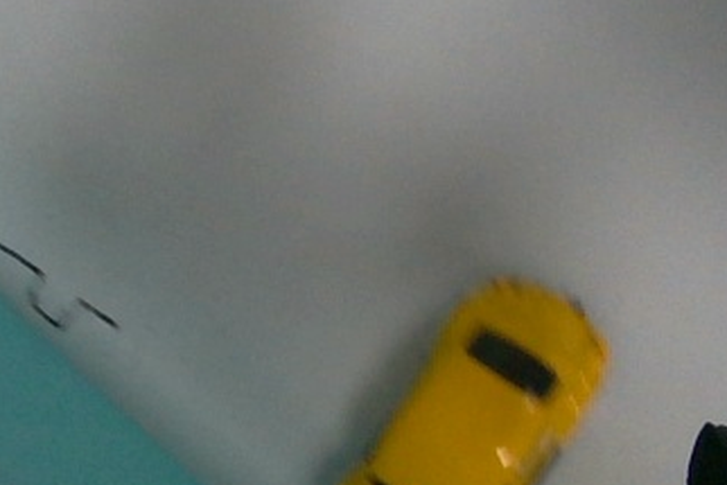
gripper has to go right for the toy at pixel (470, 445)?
Yes
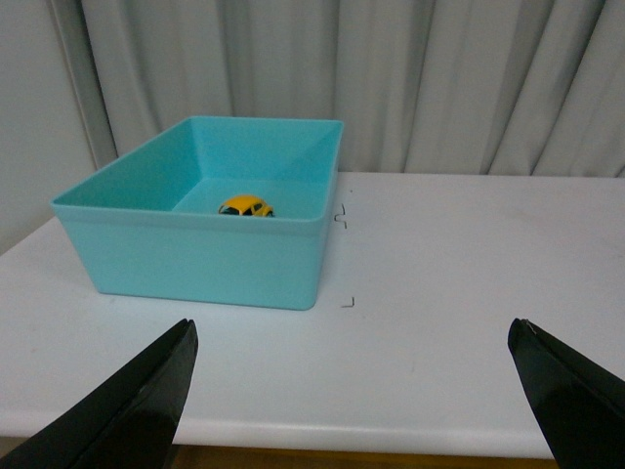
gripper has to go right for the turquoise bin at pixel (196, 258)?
No
